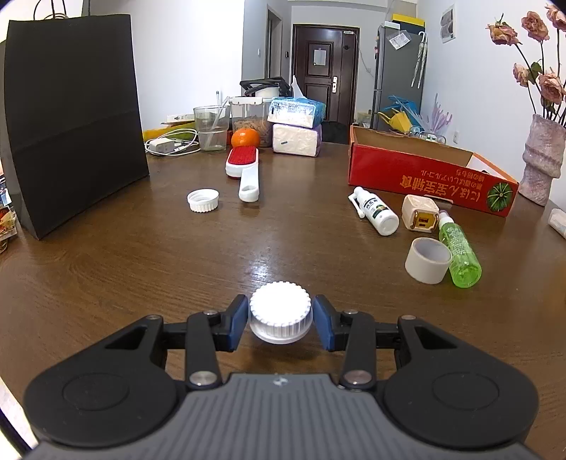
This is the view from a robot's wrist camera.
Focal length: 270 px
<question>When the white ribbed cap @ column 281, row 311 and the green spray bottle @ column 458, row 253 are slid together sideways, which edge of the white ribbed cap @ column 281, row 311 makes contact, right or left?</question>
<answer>Right.</answer>
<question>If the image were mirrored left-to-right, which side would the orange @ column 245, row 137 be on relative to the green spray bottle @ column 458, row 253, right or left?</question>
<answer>Right.</answer>
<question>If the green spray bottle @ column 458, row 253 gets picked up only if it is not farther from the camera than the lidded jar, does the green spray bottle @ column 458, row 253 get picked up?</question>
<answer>Yes.</answer>
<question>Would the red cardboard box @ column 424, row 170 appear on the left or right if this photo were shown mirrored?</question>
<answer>Left.</answer>
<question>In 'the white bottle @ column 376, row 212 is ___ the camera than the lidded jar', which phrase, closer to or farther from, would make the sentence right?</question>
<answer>Closer to.</answer>
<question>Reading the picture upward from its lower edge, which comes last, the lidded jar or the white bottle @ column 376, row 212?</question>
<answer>The lidded jar.</answer>
